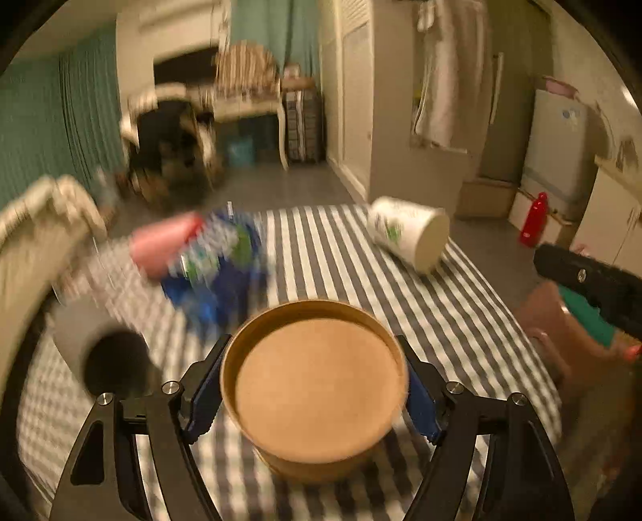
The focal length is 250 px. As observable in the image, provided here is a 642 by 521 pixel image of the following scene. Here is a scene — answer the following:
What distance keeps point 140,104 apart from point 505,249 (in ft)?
7.754

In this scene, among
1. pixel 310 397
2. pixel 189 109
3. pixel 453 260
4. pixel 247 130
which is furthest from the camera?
pixel 247 130

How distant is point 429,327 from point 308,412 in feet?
0.555

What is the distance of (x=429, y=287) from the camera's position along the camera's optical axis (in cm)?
24.2

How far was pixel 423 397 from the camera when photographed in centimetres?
7.0

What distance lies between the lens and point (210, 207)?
158.7 cm

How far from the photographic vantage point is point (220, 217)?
223 millimetres

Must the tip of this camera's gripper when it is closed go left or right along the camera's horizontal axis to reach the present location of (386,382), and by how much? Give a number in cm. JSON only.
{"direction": "right", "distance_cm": 2.7}

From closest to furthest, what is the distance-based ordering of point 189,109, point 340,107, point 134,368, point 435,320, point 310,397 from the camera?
1. point 310,397
2. point 134,368
3. point 435,320
4. point 189,109
5. point 340,107

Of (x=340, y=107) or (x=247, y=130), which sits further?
(x=247, y=130)

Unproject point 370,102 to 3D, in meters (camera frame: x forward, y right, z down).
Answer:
(0.904, 0.266, -0.783)

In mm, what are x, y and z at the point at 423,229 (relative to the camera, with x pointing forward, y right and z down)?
(215, 106, -43)

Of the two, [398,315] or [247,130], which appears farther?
[247,130]

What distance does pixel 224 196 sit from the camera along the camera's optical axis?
67.51 inches

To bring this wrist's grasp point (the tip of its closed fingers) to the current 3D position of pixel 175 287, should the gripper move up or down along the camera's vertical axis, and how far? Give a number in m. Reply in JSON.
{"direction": "up", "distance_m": 0.025}

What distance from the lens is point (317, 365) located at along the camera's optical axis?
0.089m

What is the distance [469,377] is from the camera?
159 mm

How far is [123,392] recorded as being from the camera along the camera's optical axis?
0.143 m

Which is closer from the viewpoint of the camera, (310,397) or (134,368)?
(310,397)

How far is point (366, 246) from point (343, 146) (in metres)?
1.671

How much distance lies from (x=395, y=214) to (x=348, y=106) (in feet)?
5.148

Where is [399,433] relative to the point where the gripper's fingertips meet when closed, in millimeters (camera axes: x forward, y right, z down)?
(6, 60, 74)

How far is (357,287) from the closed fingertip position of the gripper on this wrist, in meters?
0.126

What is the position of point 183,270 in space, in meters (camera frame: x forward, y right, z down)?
(0.169, -0.097, -0.003)

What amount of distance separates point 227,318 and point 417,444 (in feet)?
0.618

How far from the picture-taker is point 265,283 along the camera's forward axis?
0.833 ft

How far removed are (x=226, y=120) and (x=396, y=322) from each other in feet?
8.490
